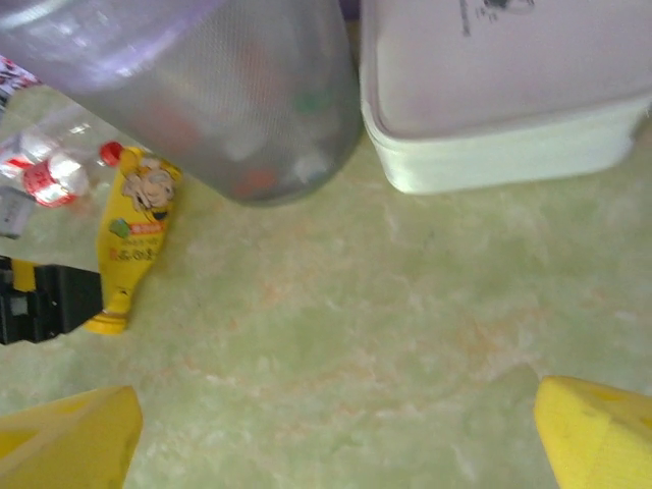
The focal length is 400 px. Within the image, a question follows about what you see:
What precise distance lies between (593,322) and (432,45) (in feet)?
0.863

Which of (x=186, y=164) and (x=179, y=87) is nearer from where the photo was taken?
(x=179, y=87)

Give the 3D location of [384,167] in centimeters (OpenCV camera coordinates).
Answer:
(5.4, -7.6, 38.7)

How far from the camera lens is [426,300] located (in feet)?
1.173

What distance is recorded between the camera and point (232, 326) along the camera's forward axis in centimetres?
41.2

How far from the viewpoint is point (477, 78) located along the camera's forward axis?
1.022 feet

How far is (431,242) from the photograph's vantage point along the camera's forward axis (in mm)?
373

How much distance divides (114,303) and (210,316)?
0.111 metres

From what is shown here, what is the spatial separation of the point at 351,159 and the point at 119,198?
0.836 feet

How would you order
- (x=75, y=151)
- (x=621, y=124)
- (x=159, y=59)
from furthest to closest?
(x=75, y=151) → (x=621, y=124) → (x=159, y=59)

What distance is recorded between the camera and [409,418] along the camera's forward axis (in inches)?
13.02

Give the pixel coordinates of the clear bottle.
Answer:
(46, 168)

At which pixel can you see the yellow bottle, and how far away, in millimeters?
[130,239], 423 millimeters

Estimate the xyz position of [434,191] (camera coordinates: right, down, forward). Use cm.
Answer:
(10.2, -5.3, 38.4)

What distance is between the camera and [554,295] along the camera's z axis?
0.325 metres

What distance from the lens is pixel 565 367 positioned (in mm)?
307

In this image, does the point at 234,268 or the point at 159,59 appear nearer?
the point at 159,59

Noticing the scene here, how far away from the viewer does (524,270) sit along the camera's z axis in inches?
13.36

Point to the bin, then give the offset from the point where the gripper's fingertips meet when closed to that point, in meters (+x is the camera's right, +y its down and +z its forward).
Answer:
[204, 93], offset (-0.086, -0.139, 0.173)

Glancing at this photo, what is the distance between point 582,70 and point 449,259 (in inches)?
6.91
